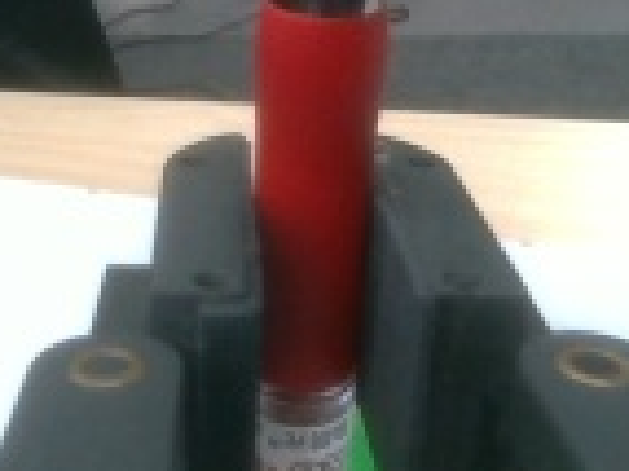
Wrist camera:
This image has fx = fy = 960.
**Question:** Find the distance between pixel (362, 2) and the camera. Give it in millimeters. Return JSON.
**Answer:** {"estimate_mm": 83}

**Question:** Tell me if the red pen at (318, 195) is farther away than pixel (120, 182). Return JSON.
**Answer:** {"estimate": false}

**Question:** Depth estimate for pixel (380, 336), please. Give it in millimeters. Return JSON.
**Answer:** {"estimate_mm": 88}

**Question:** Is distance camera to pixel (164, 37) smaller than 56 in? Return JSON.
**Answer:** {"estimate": false}

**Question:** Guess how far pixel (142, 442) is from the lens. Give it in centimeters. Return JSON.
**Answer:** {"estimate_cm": 6.2}

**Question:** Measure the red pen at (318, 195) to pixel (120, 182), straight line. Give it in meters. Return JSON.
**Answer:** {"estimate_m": 0.389}

